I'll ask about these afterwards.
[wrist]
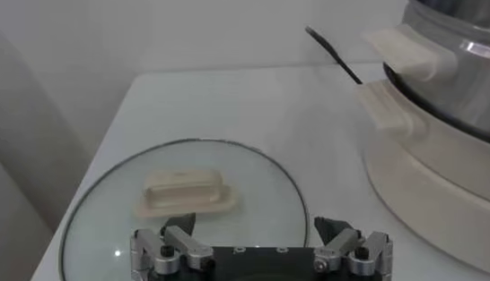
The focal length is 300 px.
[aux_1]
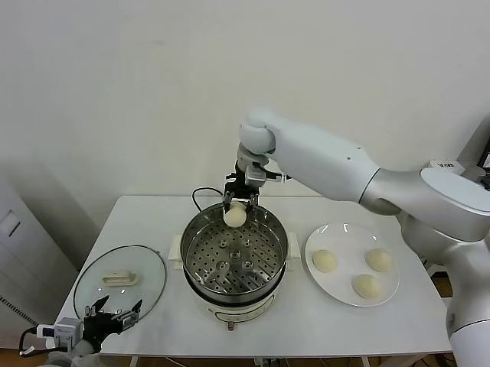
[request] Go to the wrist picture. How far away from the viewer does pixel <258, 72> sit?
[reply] 0.648 m
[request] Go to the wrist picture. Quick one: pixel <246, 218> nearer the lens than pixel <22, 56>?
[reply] Yep
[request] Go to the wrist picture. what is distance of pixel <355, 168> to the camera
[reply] 0.417 m
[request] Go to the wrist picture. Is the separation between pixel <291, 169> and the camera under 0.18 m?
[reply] Nope
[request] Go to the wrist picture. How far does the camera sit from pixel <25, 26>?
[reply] 0.564 m
